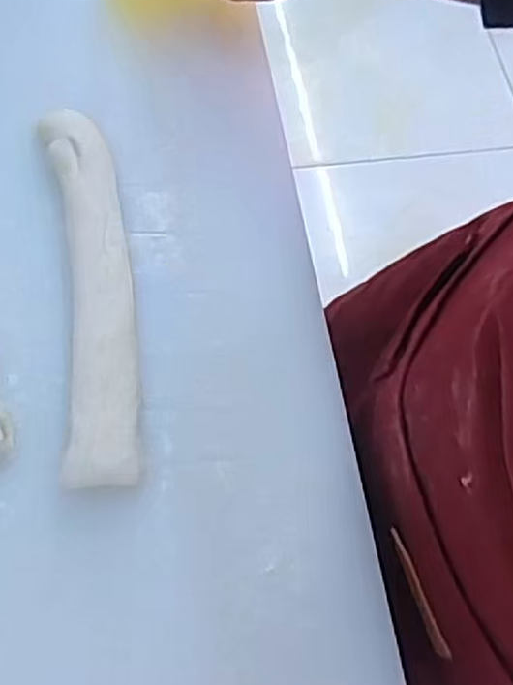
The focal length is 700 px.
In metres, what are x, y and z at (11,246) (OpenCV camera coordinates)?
(-0.160, -0.063, 0.432)

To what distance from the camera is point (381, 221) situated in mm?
1485

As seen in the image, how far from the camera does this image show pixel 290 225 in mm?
481

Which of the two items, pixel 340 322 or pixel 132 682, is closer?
pixel 132 682

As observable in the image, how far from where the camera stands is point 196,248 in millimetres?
462

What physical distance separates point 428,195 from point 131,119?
3.577ft

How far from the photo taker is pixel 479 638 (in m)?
0.390

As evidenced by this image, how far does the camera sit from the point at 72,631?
1.289 ft

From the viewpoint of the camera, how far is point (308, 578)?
41.7 centimetres

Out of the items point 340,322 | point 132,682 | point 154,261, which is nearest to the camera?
point 132,682

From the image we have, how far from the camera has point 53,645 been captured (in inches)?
15.30

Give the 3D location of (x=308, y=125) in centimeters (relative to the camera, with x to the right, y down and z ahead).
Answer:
(9.5, -42.7, 136.1)

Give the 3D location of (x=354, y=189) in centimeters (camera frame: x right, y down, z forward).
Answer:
(19.0, -31.8, 145.1)

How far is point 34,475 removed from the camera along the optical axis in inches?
16.01

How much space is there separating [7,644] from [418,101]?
1.257 meters

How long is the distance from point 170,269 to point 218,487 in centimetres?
13.6

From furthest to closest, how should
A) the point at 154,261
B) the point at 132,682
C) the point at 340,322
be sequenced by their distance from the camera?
the point at 340,322, the point at 154,261, the point at 132,682

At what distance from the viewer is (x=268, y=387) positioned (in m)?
0.443

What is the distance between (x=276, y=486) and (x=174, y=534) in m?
0.064

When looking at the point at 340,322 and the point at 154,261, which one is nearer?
the point at 154,261

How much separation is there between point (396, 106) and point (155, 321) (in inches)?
42.92

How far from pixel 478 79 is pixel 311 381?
1.133 meters

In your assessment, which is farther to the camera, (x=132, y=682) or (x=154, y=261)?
(x=154, y=261)
